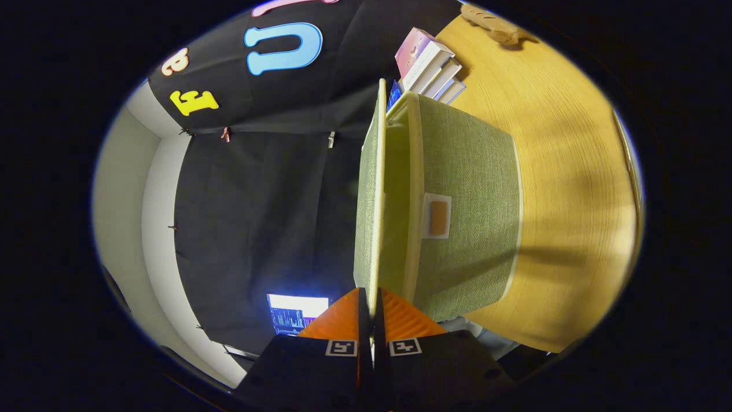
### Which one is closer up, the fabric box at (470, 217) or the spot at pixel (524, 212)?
the fabric box at (470, 217)

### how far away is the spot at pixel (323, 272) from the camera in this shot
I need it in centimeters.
99.1 cm

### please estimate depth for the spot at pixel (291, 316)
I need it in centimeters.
77.5 cm

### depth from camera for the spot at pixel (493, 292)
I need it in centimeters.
17.0 cm

